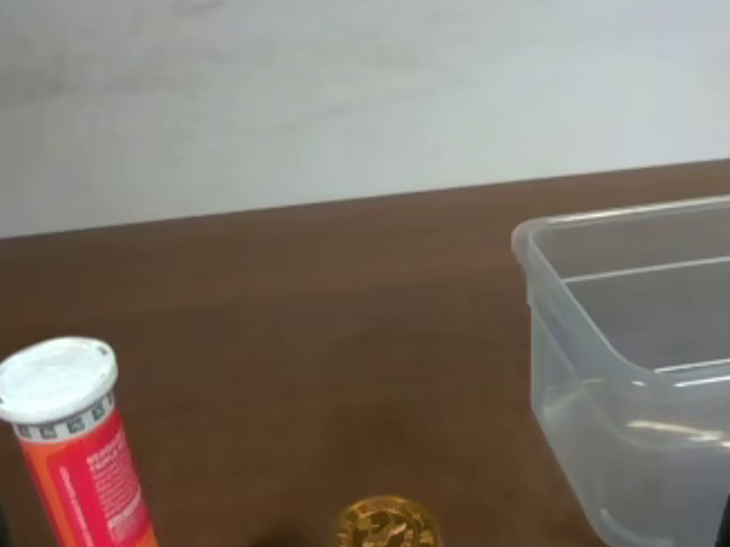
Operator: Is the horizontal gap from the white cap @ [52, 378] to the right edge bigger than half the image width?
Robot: Yes.
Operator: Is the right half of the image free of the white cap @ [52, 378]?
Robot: Yes.
